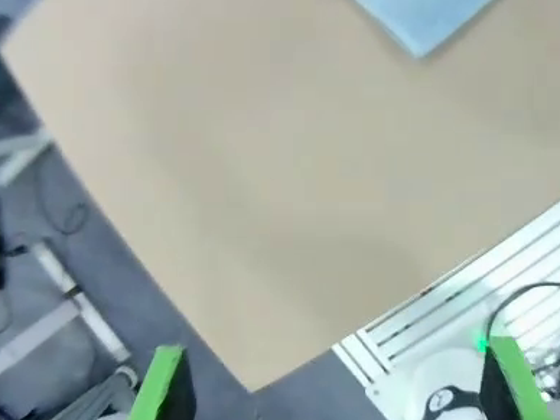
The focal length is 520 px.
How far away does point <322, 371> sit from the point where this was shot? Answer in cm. 165.4 cm.
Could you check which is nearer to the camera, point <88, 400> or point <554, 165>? Point <554, 165>.
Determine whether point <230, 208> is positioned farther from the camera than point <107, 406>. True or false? False.
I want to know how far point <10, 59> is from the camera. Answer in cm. 65.2 cm.
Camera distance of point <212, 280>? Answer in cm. 65.9 cm.
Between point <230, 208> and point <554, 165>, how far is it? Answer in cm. 38.9 cm.
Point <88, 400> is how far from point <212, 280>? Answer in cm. 118.0 cm.
